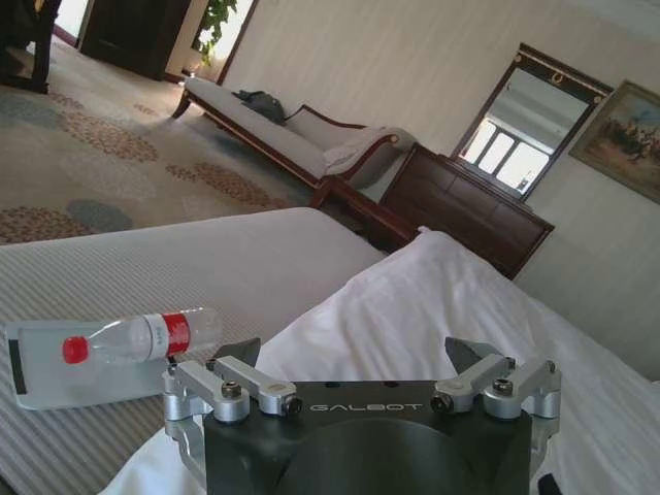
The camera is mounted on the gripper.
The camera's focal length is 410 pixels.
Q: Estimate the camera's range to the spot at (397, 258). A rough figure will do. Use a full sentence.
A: The distance from the camera to the spot at (397, 258) comes out to 4 feet.
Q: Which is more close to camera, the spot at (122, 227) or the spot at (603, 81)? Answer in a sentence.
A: Depth-wise, of the spot at (122, 227) and the spot at (603, 81), the nearer is the spot at (122, 227).
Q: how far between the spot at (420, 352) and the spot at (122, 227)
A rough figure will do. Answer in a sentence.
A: The direct distance between the spot at (420, 352) and the spot at (122, 227) works out to 5 feet.
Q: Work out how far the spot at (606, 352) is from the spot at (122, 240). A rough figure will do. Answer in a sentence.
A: From the spot at (606, 352) to the spot at (122, 240) it is 5 feet.
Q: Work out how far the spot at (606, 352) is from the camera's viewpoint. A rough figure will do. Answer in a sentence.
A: The estimated depth of the spot at (606, 352) from the camera is 5 feet.
